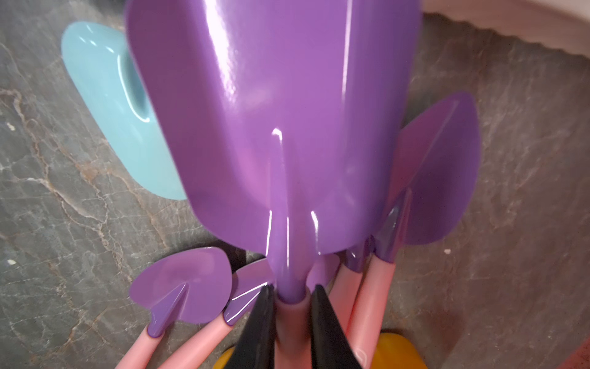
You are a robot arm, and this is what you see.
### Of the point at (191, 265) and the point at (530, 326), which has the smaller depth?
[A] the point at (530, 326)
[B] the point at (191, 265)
[B]

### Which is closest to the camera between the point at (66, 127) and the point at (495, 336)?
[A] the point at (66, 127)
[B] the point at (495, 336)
[A]

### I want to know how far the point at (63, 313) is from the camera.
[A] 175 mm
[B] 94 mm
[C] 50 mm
[A]

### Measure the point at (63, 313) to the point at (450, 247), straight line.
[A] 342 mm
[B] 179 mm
[A]

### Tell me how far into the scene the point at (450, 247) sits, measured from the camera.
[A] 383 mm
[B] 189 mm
[B]

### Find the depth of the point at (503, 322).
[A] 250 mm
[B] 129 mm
[A]

